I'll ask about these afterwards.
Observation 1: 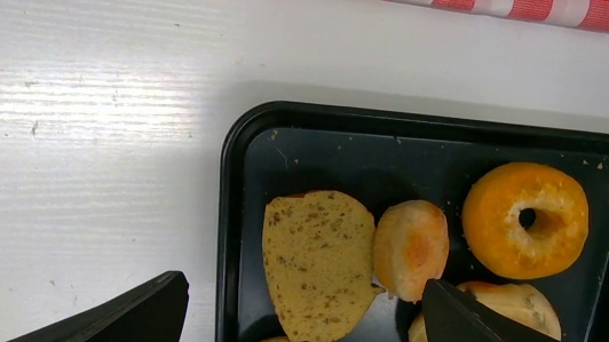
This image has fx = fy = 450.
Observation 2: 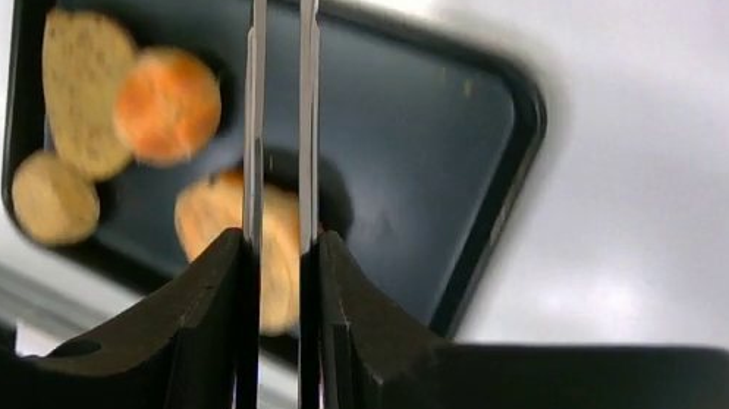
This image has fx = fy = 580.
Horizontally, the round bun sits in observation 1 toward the right.
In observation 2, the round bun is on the left.
